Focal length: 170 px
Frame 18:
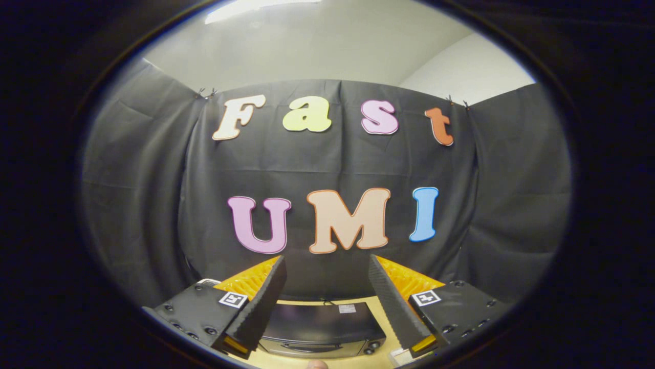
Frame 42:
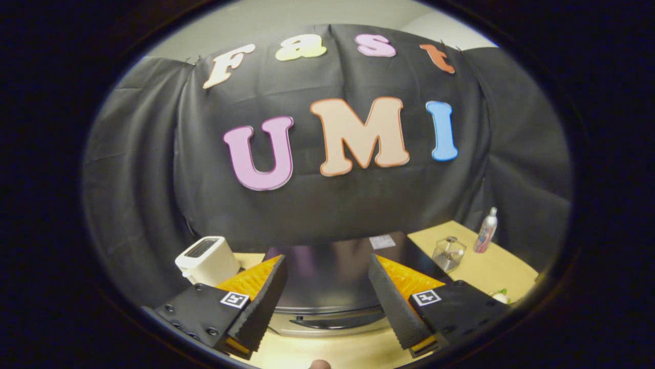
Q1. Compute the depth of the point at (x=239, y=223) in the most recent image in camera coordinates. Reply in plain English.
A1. I'd estimate 649mm.

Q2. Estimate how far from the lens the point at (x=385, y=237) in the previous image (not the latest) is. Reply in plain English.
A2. Looks like 716mm.

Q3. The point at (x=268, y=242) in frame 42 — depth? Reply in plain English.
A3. Maybe 675mm.

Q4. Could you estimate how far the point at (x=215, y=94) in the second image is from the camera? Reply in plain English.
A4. The camera is 504mm from the point at (x=215, y=94) in the second image.

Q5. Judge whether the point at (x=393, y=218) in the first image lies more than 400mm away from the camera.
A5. Yes

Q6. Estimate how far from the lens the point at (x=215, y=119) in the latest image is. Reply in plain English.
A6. That's 537mm.

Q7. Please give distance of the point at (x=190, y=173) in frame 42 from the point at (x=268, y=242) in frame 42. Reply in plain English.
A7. Somewhere around 545mm.

